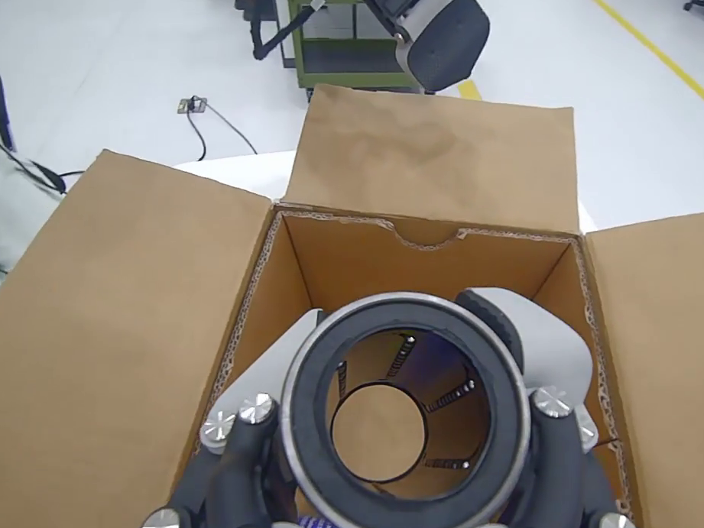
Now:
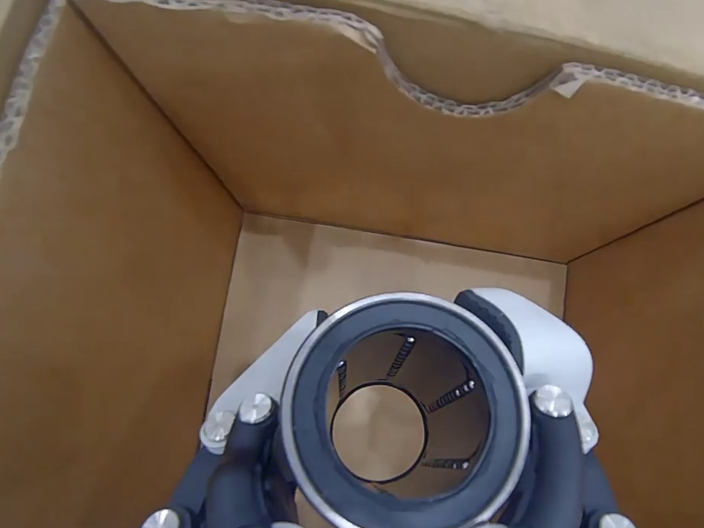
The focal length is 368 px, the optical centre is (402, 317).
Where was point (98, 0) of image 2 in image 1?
[294, 216]
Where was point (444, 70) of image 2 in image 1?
[416, 234]
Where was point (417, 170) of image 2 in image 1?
[410, 278]
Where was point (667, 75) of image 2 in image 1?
[497, 227]
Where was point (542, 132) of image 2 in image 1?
[460, 254]
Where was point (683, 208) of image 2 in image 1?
[542, 283]
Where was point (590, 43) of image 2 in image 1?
[466, 221]
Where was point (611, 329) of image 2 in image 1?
hidden
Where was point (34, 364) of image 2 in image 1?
[254, 343]
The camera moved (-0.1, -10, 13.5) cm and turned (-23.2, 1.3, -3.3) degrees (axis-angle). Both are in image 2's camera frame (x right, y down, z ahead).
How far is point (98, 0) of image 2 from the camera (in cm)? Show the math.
Match in image 1: (294, 216)
Lens distortion: too large to triangulate
Depth ≈ 8.7 cm
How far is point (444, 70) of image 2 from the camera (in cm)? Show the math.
Match in image 1: (416, 234)
Lens distortion: too large to triangulate
Depth ≈ 10.7 cm
